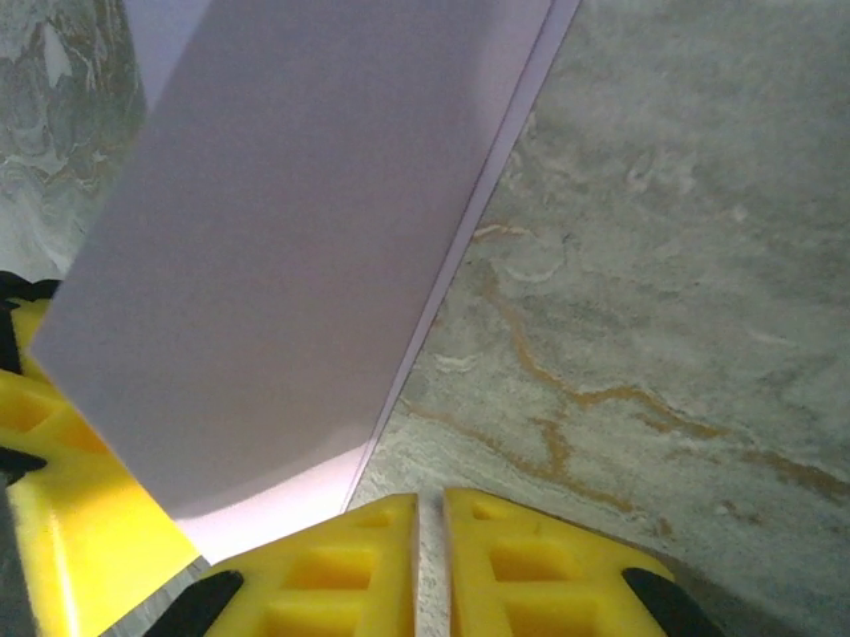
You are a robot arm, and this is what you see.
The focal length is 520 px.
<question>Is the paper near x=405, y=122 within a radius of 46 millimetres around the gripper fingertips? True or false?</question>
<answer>false</answer>
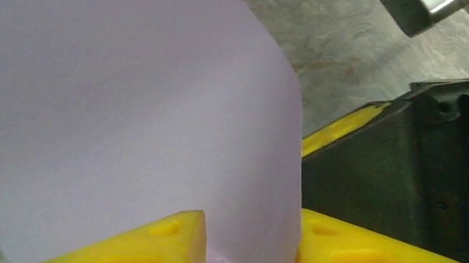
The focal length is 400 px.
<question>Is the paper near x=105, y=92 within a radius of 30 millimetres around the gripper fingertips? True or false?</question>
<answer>false</answer>
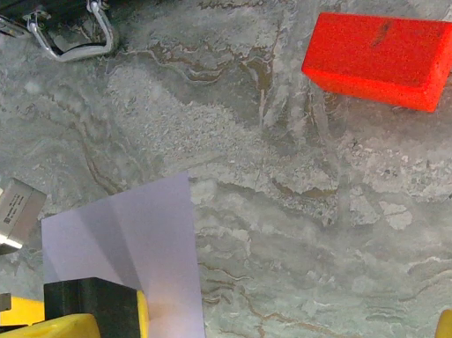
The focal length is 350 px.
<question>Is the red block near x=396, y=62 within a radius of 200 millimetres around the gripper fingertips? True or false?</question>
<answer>true</answer>
